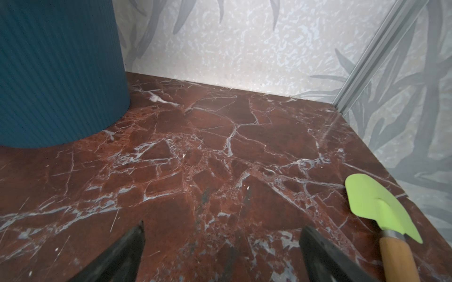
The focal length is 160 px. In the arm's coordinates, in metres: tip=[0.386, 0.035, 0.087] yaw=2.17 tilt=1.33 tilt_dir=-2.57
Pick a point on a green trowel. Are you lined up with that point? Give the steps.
Green trowel: at (374, 202)
Going straight down, the gripper lands at: (208, 270)
Gap right in the image ≈ 0.213 m
Gap up in the image ≈ 0.068 m
Image right, in the arm's axes = (cos(yaw), sin(yaw)) = (cos(2.17), sin(2.17)) = (-0.564, 0.826)
Image up, in the arm's axes = (-sin(yaw), cos(yaw)) = (-0.826, -0.564)
Move = gap right * image right + gap up * image up = 0.213 * (-0.564, 0.826) + 0.068 * (-0.826, -0.564) = (-0.176, 0.138) m
Target = tip + move = (0.386, 0.035) + (-0.176, 0.138) = (0.210, 0.173) m
Distance to move = sqrt((-0.176)^2 + 0.138^2) = 0.224 m
Lined up (within 0.02 m)? 0.224 >= 0.02, so no
